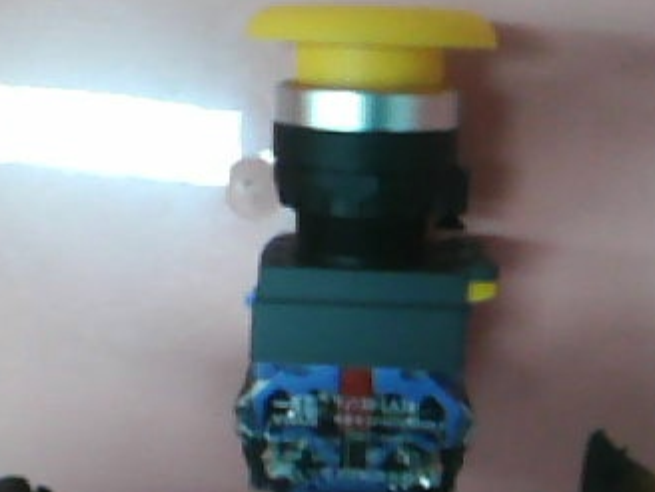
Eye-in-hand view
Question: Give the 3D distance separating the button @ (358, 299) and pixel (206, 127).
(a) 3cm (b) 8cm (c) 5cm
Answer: (c) 5cm

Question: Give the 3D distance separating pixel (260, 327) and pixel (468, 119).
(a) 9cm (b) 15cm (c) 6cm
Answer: (c) 6cm

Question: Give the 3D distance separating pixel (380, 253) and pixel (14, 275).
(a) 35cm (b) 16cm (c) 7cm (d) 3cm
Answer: (c) 7cm

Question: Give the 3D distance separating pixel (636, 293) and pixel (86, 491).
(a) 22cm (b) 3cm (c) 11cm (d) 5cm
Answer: (c) 11cm

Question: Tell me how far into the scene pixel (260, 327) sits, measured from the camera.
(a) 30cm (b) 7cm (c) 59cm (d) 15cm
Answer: (d) 15cm

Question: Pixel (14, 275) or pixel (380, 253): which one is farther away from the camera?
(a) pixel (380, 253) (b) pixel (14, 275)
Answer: (b) pixel (14, 275)

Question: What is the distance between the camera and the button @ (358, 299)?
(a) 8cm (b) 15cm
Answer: (b) 15cm

